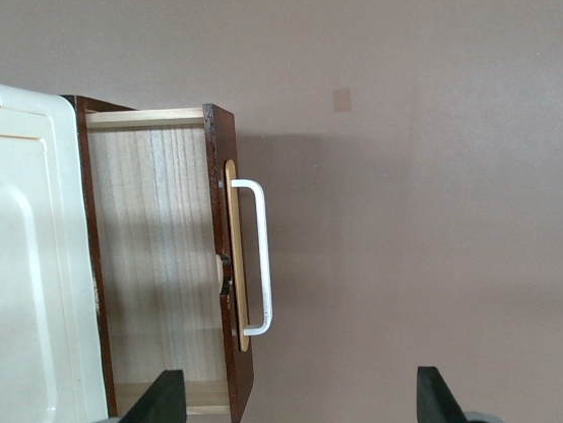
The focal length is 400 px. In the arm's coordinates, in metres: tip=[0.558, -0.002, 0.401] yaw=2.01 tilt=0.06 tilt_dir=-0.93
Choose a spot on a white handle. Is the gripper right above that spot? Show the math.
White handle: at (237, 183)
Spot straight below the gripper: (333, 216)
Gap right in the picture ≈ -0.089 m
Gap up in the picture ≈ 0.056 m
Picture right, in the arm's axes = (cos(yaw), sin(yaw)) = (cos(2.01), sin(2.01)) = (-0.425, 0.905)
Picture up, in the arm's axes = (-sin(yaw), cos(yaw)) = (-0.905, -0.425)
Move = gap right × picture right + gap up × picture up = -0.089 × (-0.425, 0.905) + 0.056 × (-0.905, -0.425) = (-0.013, -0.104) m
New position = tip + move = (0.558, -0.002) + (-0.013, -0.104) = (0.545, -0.106) m
Distance to move = √((-0.013)² + (-0.104)²) = 0.105 m
Lined up (within 0.02 m)? 0.105 ≥ 0.02, so no
